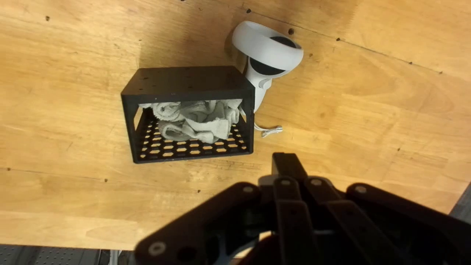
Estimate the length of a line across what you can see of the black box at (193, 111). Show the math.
Physical size ~ 13.0 cm
Edges: (124, 117), (254, 106)
Apparent size = sqrt((254 - 124)**2 + (117 - 106)**2) = 130 px
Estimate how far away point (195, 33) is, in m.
0.370
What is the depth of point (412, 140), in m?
0.525
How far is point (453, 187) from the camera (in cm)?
60.5
